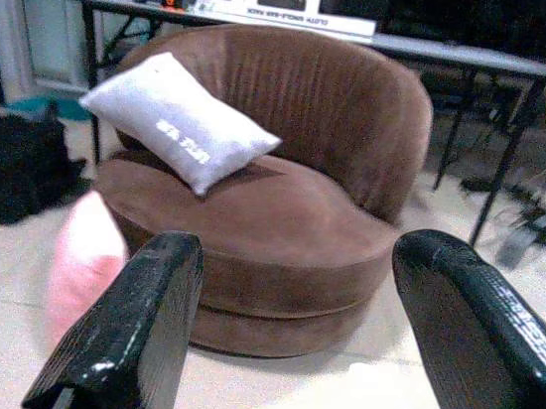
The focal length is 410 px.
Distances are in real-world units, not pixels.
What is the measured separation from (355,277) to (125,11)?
3.767 feet

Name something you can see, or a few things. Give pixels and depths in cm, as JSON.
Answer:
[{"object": "pink pillow", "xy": [83, 258], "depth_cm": 73.3}]

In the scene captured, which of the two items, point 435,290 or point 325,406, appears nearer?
point 435,290

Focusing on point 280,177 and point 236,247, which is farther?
point 280,177

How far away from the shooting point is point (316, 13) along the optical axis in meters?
1.668

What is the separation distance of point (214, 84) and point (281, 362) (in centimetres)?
78.7

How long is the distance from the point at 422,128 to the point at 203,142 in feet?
1.606

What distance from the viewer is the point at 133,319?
0.063m

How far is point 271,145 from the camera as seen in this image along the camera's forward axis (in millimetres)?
979

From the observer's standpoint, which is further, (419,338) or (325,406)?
(325,406)

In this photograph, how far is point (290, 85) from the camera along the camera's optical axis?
3.877 ft

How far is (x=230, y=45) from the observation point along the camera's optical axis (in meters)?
1.215

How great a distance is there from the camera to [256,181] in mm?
962

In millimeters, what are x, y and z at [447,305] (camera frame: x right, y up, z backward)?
(33, -19, -77)

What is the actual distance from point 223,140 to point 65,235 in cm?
37.7

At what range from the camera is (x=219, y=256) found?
805 mm

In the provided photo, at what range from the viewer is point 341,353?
1.033m

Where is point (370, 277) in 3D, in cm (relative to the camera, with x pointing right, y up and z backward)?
(21.7, -16.3, -90.4)
